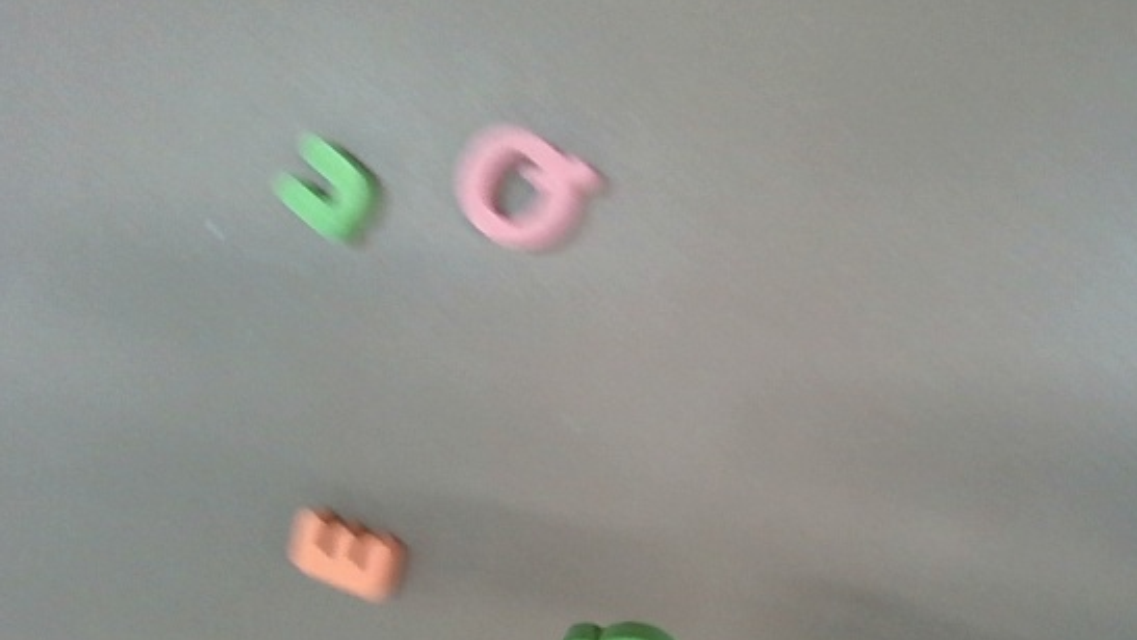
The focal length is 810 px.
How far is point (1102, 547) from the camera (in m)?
0.232
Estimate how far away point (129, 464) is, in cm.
27.2
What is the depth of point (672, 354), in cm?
24.0
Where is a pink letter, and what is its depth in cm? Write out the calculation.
Position in the image: (562, 179)
Opposite edges: (462, 159), (577, 223)
Size in pixels = sqrt((577 - 462)**2 + (223 - 159)**2) = 132 px
Actual size ~ 3.7 cm
Depth = focal length * actual size / size in pixels = 810 * 3.7 / 132 = 22.7 cm
